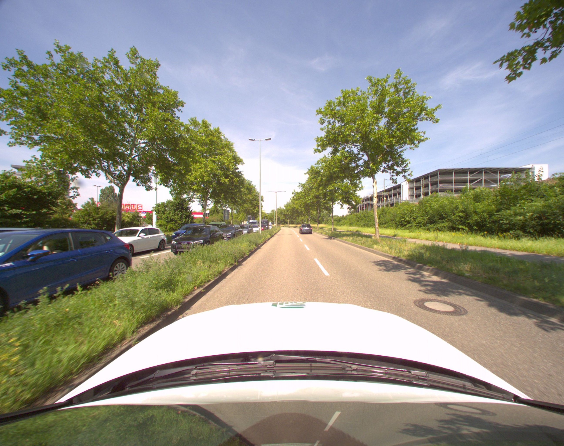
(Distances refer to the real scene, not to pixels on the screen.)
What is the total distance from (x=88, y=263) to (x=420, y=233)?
2567 cm

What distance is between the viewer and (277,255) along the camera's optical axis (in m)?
10.4

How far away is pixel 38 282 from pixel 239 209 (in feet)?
180

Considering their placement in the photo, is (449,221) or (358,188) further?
(358,188)

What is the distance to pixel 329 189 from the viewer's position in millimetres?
26191

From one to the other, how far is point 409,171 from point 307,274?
14091 millimetres

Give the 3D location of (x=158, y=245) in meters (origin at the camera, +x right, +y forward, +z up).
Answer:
(-7.46, 12.31, -1.39)

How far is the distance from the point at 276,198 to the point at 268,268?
163 ft

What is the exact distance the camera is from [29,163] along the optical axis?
13740 mm

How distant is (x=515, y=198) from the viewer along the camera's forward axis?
15.4m

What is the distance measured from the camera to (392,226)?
33776 millimetres

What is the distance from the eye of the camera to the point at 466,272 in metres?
5.53

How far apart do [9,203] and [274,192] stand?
4587cm

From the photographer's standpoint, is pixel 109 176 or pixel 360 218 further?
pixel 360 218

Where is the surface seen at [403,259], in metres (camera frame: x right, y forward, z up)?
(4.37, 7.86, -1.38)

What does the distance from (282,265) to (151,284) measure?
514 centimetres

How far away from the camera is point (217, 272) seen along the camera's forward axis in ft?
18.9

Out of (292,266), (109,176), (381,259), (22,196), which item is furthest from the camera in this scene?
(22,196)

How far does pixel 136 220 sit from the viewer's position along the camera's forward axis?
85.3 feet

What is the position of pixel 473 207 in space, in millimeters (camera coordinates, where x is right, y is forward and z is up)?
(16987, 19096, 1260)

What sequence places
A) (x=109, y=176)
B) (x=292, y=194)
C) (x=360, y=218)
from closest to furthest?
(x=109, y=176)
(x=292, y=194)
(x=360, y=218)

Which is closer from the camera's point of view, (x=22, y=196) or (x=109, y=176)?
(x=109, y=176)

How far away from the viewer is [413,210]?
1187 inches
